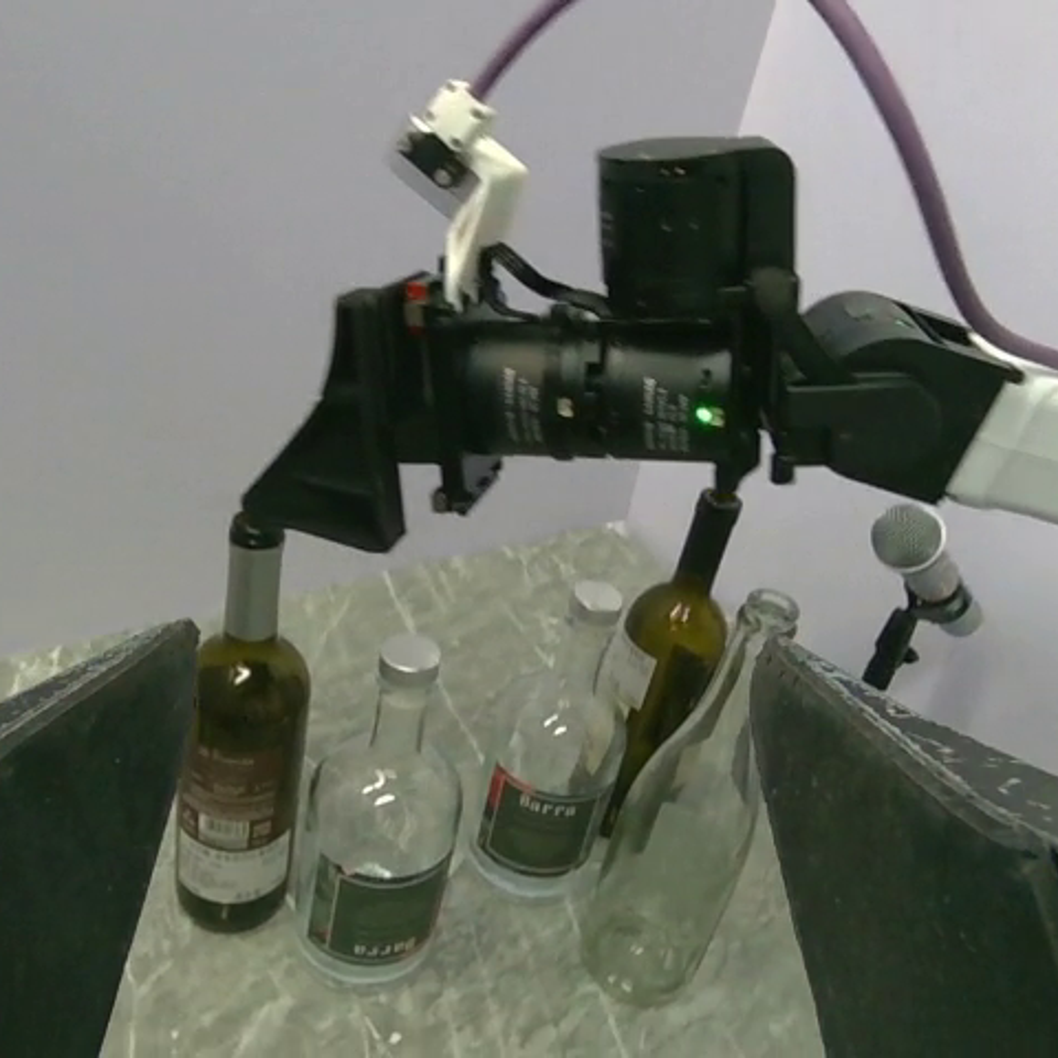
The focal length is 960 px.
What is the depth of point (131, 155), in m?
0.661
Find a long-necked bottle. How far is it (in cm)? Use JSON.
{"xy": [666, 649], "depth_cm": 66.9}
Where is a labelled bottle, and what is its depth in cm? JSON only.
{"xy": [556, 761], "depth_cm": 62.2}
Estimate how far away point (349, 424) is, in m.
0.371
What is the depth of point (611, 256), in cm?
34.5
